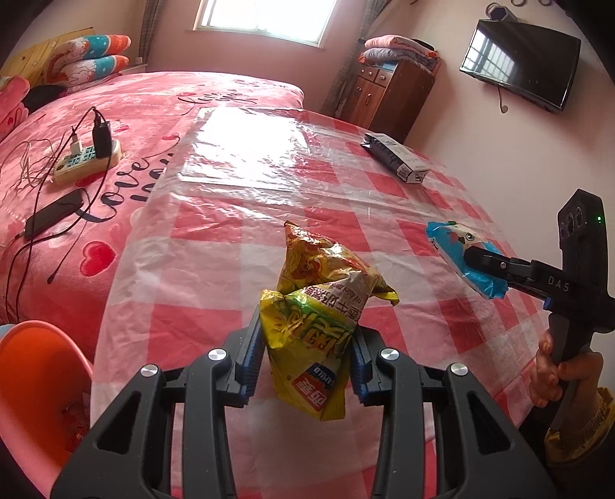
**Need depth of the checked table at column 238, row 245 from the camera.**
173 mm

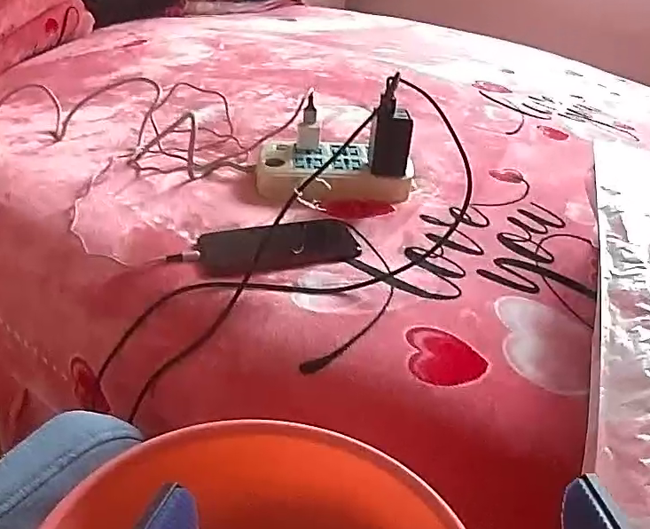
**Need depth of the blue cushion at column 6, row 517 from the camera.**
247 mm

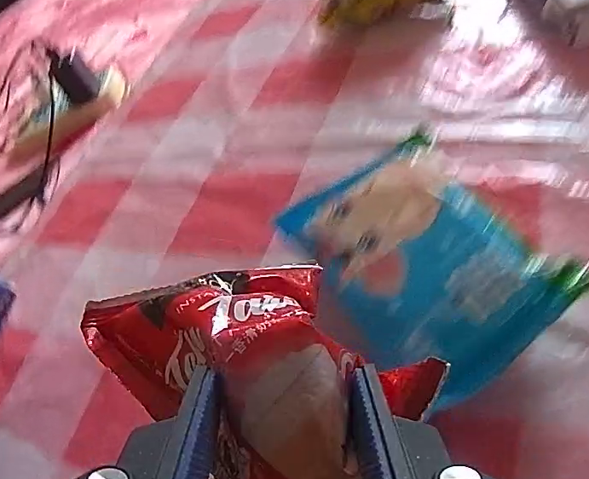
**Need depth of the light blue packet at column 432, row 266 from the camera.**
159 mm

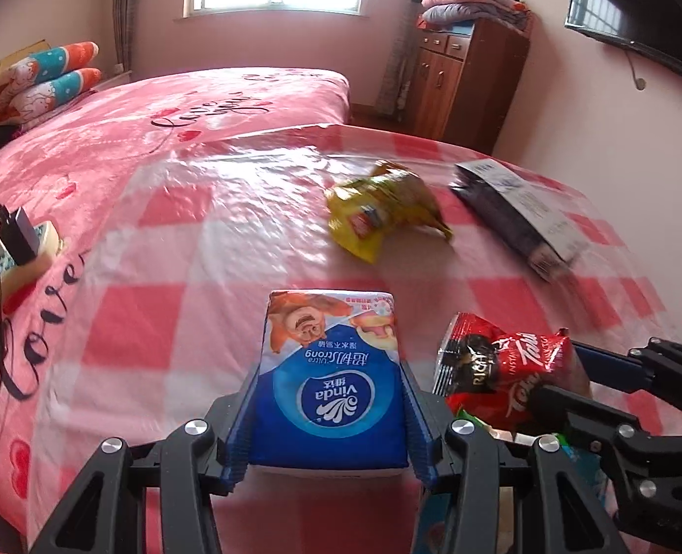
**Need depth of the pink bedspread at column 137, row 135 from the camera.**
517 mm

